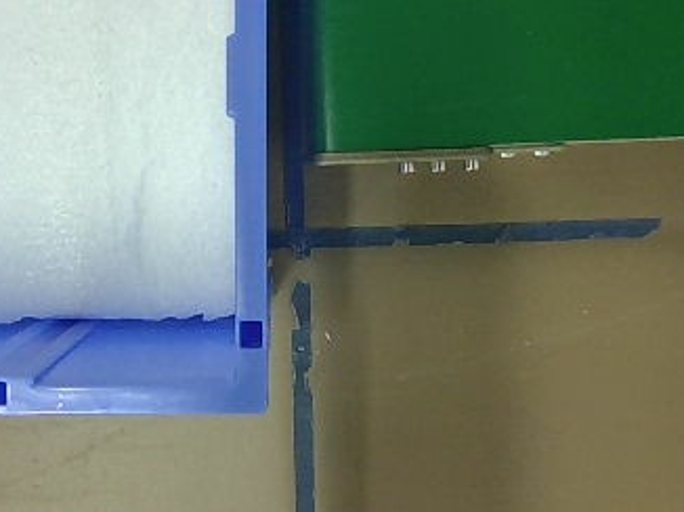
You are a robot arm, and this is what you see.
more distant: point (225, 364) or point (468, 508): Point (468, 508)
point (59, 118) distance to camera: 44.6 cm
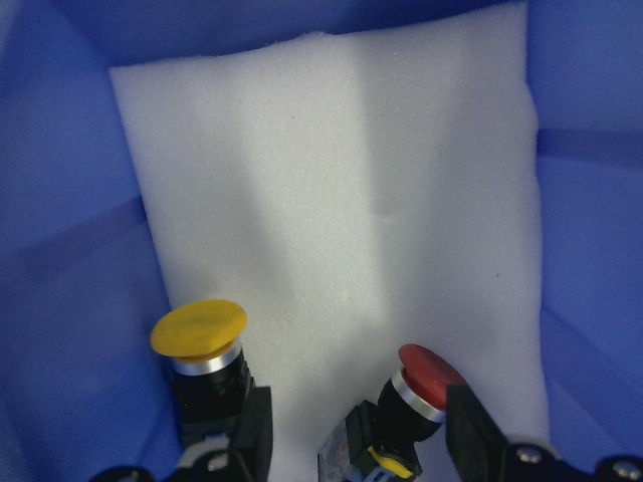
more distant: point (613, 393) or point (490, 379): Point (490, 379)
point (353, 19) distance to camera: 18.5 cm
